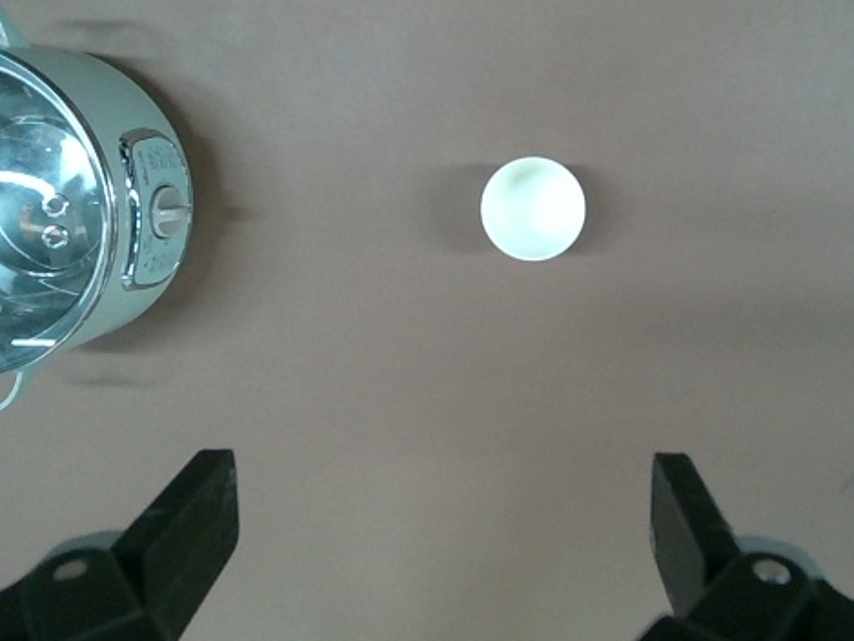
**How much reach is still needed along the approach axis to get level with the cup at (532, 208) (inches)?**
Approx. 15.2 in

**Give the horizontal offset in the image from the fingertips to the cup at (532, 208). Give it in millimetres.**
Right: 44 mm

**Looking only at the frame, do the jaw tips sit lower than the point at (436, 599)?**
No

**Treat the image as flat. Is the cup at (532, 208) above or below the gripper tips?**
Above

